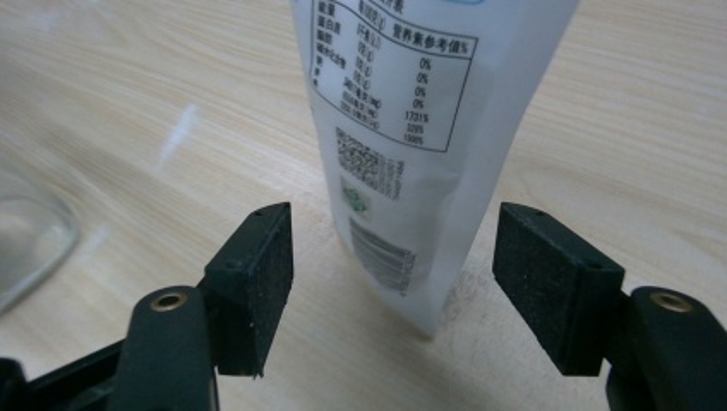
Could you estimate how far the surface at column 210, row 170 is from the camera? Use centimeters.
I'd say 20 cm.

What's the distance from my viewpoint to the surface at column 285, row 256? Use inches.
The surface at column 285, row 256 sits about 4 in away.

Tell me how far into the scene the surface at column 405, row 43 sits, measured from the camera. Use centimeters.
Roughly 7 cm from the viewpoint.

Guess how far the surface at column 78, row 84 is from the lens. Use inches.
I'd estimate 10 in.

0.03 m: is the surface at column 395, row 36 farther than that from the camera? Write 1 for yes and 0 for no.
1

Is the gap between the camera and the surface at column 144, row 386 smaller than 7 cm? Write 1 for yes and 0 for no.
1

